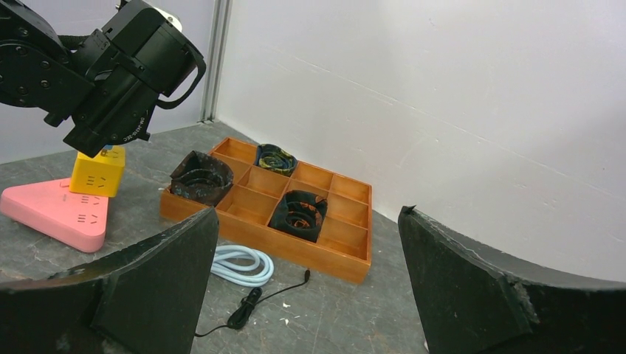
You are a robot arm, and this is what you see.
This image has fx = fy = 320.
Q: From the viewpoint of someone looking out from the camera, is the yellow cube at (98,171) on their left or right?
A: left
Q: Turning the camera which way, right or left, would fail to move the pink triangular power strip toward the centre of the frame?
A: right
Q: Suppose the image were accidentally flipped left-to-right. On which side of centre would the yellow cube at (98,171) then be, right or left?
A: right
